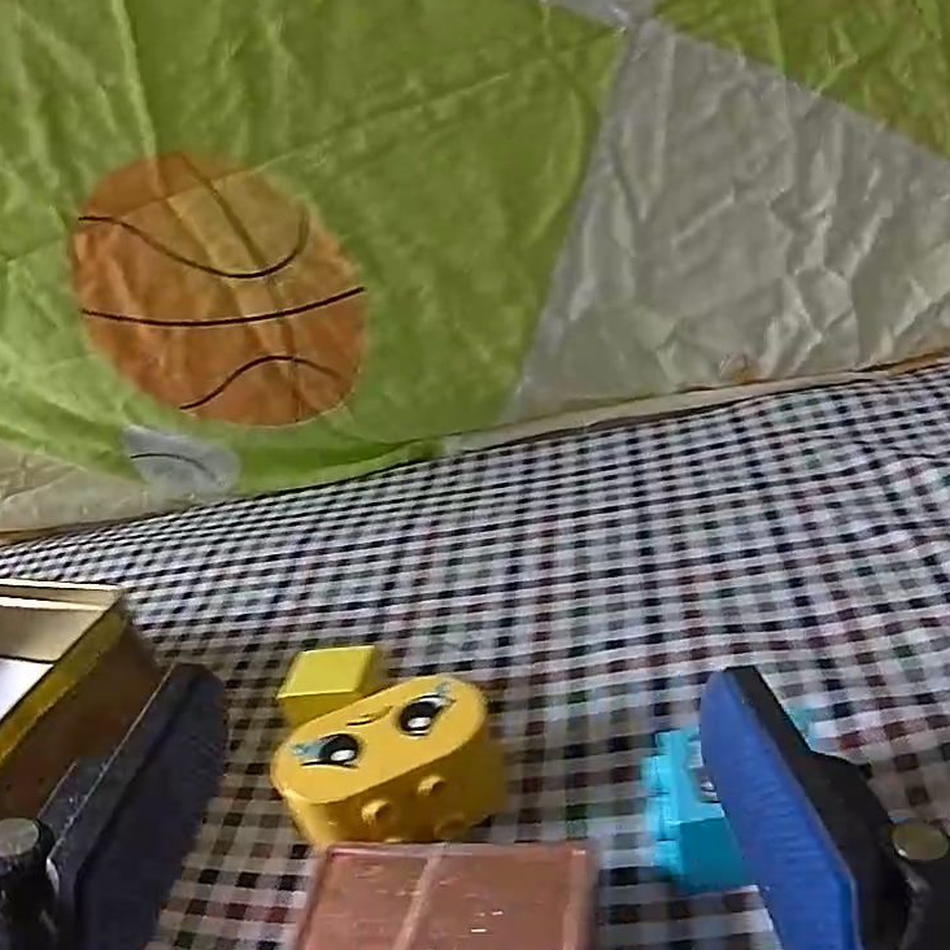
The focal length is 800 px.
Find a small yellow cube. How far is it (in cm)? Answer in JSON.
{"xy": [327, 676], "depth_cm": 24.7}
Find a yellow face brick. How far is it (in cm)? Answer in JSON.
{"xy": [392, 754], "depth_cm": 20.3}
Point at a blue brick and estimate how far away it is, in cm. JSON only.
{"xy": [692, 819], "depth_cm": 16.0}
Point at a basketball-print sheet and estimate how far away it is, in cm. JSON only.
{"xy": [321, 92], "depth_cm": 34.6}
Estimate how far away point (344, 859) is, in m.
0.185
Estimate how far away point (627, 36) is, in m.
0.334
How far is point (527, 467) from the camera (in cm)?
41.9
